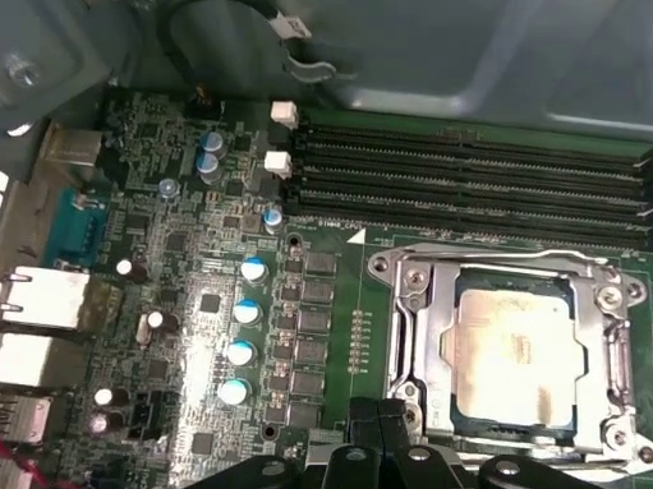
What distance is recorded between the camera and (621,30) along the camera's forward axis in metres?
0.146

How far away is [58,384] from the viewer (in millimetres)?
158

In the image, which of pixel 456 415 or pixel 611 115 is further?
pixel 611 115

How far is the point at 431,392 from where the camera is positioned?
16.8 cm

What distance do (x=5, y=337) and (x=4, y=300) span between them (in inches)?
0.43

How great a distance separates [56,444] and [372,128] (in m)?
0.156

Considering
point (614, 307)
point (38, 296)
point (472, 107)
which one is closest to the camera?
point (38, 296)

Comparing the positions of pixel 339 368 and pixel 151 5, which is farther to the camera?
pixel 339 368

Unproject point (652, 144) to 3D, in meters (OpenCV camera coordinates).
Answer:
(0.131, -0.040, 0.197)

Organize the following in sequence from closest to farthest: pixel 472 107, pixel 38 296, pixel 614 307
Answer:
pixel 38 296 → pixel 614 307 → pixel 472 107

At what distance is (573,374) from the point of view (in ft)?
0.553

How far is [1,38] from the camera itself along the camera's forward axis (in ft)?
0.396

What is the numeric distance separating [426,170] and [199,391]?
11.3 centimetres

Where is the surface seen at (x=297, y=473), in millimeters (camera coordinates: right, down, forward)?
(-6, 48, 107)

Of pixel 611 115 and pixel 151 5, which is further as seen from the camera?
pixel 611 115

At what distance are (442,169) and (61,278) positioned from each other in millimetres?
135

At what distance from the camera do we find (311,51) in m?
0.178

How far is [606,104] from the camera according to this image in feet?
0.597

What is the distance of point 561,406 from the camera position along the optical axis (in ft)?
0.541

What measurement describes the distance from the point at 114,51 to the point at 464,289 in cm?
13.7

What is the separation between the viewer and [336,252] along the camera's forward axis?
186mm

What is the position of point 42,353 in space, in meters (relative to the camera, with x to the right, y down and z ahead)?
(-0.082, 0.031, 0.150)

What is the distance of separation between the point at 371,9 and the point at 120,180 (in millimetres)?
109
